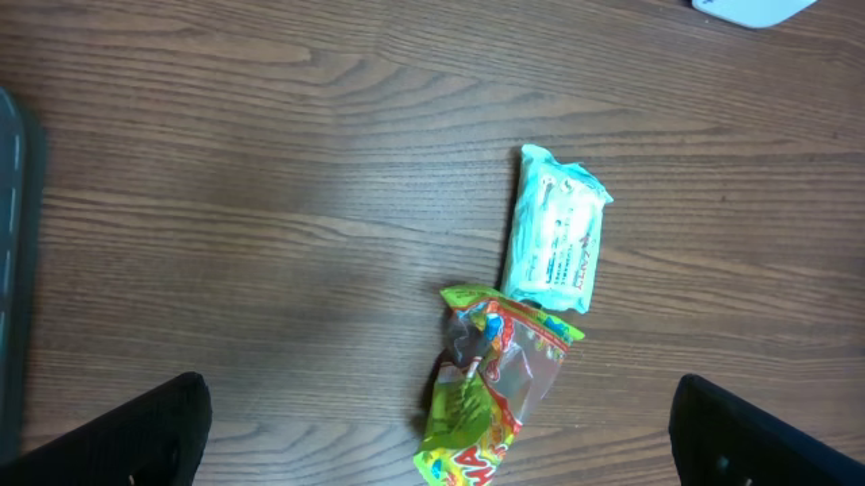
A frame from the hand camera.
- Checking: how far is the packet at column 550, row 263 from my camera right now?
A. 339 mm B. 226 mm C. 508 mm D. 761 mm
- A. 339 mm
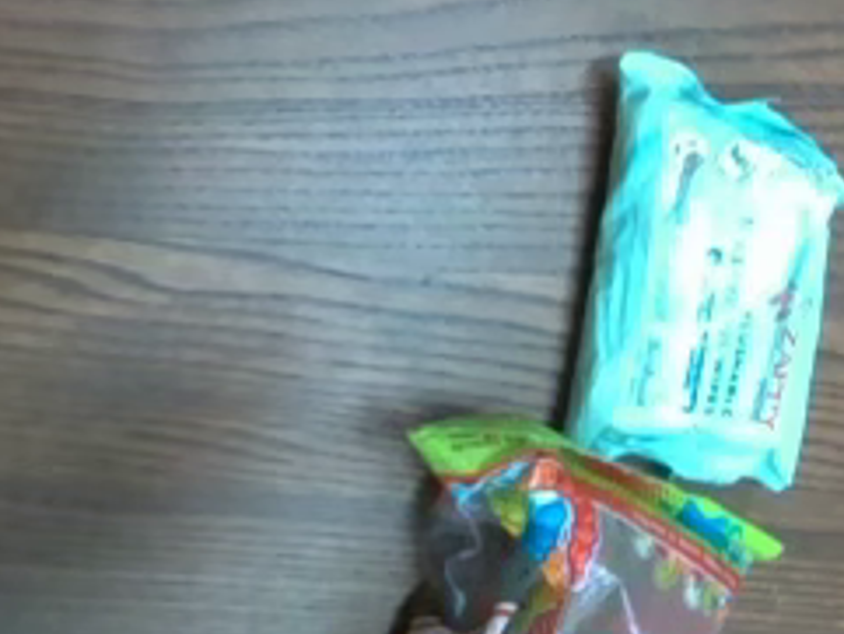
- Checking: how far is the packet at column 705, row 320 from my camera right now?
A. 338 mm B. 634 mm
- A. 338 mm
